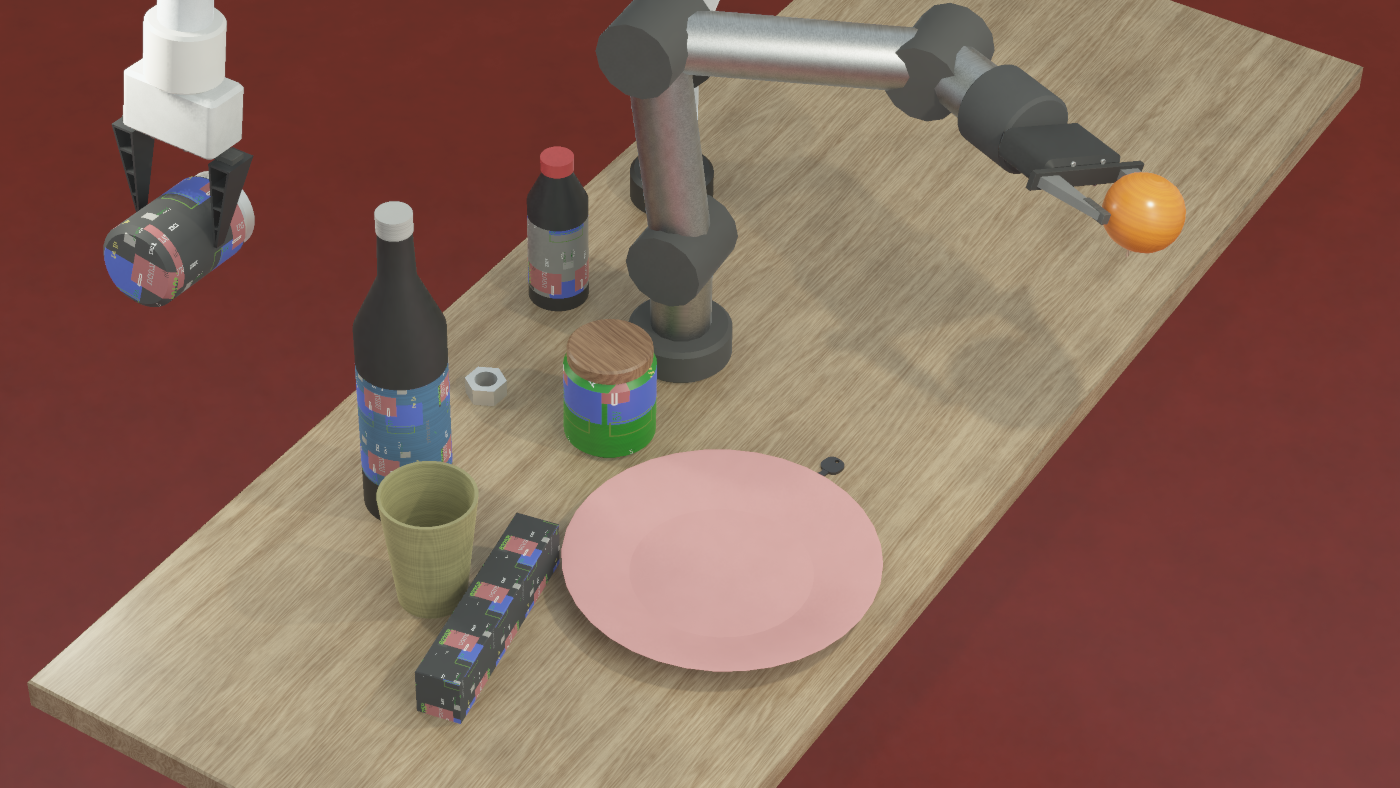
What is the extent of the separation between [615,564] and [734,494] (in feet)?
0.432

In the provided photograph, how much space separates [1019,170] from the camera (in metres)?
2.513

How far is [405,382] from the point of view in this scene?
8.249 ft

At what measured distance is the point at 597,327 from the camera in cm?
266.6

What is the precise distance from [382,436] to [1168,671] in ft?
3.856

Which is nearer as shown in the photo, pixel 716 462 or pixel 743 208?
pixel 716 462

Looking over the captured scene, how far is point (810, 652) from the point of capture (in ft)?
8.148

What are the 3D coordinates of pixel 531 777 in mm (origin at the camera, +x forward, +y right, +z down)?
(2405, -130, 295)

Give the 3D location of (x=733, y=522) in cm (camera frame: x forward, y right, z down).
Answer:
(262.3, 2.8, 10.8)

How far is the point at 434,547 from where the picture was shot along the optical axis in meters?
2.470

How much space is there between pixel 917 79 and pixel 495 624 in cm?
57.8

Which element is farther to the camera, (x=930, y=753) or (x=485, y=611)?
(x=930, y=753)

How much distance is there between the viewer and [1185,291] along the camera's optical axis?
9.550ft

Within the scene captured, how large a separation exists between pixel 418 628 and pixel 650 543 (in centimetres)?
21.1

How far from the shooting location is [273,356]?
377.5 centimetres

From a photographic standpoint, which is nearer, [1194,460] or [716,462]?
[716,462]

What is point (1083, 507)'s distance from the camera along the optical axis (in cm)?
360.0
